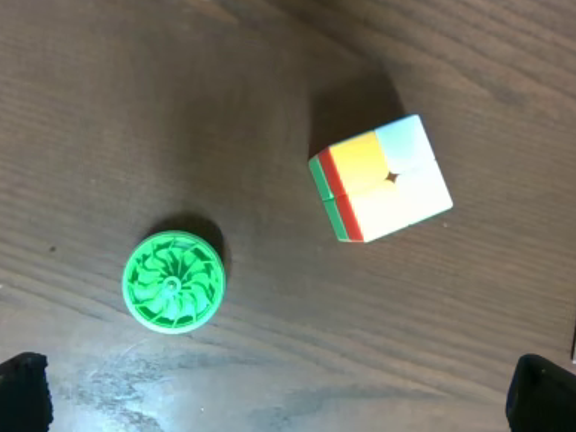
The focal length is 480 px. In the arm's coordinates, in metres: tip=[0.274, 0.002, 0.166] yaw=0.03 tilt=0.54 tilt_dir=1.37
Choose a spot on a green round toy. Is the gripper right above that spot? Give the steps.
Green round toy: pixel (174, 279)
Where the gripper would land: (225, 292)
Error right in the picture ≈ -0.027 m
Error up in the picture ≈ 0.009 m
Picture right, in the arm's axes = (cos(yaw), sin(yaw)) = (cos(0.03), sin(0.03)) = (1.000, 0.030)
Picture up, in the arm's axes = (-sin(yaw), cos(yaw)) = (-0.030, 1.000)
Move = error right · picture right + error up · picture up = -0.027 · (1.000, 0.030) + 0.009 · (-0.030, 1.000) = (-0.027, 0.008) m
Goal = tip + move = (0.274, 0.002) + (-0.027, 0.008) = (0.247, 0.010) m
Distance to move = √((-0.027)² + 0.008²) = 0.028 m
Lined up (within 0.02 m)? 0.028 ≥ 0.02, so no
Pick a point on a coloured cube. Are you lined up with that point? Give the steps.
Coloured cube: pixel (382, 178)
Where the gripper would land: (225, 292)
Error right in the picture ≈ 0.072 m
Error up in the picture ≈ 0.059 m
Picture right, in the arm's axes = (cos(yaw), sin(yaw)) = (cos(0.03), sin(0.03)) = (1.000, 0.030)
Picture up, in the arm's axes = (-sin(yaw), cos(yaw)) = (-0.030, 1.000)
Move = error right · picture right + error up · picture up = 0.072 · (1.000, 0.030) + 0.059 · (-0.030, 1.000) = (0.070, 0.061) m
Goal = tip + move = (0.274, 0.002) + (0.070, 0.061) = (0.344, 0.063) m
Distance to move = √(0.070² + 0.061²) = 0.093 m
Lined up (within 0.02 m)? 0.093 ≥ 0.02, so no
